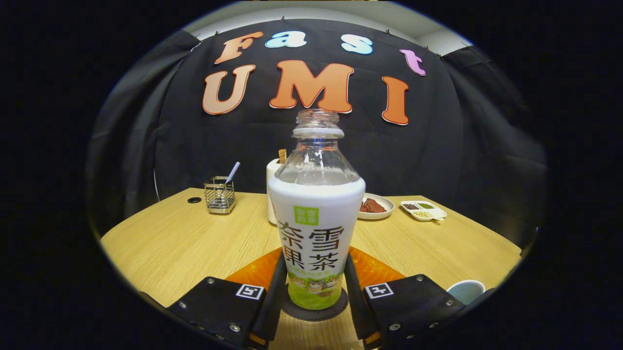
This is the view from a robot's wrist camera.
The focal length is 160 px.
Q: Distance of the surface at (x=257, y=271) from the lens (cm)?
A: 9
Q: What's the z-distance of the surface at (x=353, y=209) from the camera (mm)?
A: 85
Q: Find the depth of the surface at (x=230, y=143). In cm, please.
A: 58
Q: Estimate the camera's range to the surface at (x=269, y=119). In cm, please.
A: 56
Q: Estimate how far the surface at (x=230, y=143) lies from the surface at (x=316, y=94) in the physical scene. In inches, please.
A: 16
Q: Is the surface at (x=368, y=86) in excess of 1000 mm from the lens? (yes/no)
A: No.
